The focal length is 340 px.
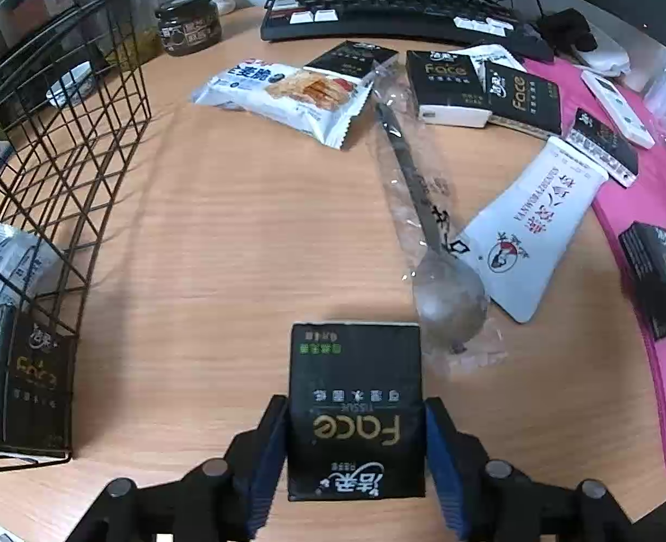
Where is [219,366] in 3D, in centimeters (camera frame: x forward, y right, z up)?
(12.4, -4.5, -3.6)

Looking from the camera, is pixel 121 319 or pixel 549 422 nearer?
pixel 549 422

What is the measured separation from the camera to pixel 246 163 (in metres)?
0.174

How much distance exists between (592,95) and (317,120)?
0.924 ft

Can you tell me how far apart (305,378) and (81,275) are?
13.6 cm

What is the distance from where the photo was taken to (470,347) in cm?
12.1

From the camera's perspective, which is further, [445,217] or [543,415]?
[445,217]

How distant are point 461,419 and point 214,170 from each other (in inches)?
6.71

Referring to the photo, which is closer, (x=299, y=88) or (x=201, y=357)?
(x=201, y=357)

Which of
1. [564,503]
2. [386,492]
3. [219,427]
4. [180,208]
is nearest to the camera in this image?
[564,503]

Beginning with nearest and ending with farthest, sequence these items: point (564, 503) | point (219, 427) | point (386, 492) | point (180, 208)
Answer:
point (564, 503) → point (386, 492) → point (219, 427) → point (180, 208)

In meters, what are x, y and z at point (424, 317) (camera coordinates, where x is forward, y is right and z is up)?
(0.125, 0.035, -0.018)

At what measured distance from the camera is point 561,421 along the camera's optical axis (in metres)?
0.104

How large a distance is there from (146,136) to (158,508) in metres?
0.224

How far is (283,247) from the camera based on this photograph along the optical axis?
5.81 inches

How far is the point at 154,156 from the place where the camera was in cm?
18.5

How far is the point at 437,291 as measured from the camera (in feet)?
0.416

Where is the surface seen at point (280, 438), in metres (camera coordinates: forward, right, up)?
(0.090, -0.016, -0.049)

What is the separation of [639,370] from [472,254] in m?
0.109

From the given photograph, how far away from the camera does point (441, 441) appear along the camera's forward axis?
3.18 inches

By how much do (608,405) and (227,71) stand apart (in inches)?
10.88

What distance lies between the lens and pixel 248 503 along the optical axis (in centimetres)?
6.2

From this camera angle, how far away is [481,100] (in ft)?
0.551
